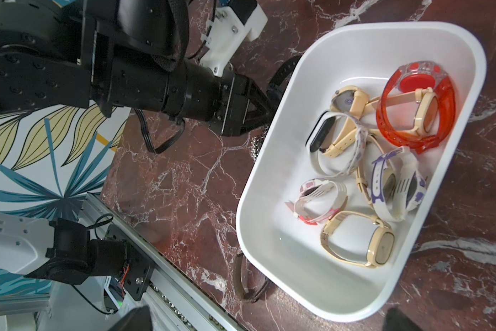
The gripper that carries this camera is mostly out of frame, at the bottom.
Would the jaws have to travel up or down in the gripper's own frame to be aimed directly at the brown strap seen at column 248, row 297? Down.
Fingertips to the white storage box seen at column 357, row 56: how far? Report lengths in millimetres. Approx. 264 mm.
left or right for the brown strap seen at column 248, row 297 Left.
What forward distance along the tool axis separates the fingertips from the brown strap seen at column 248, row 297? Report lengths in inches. Approx. 5.9 in.
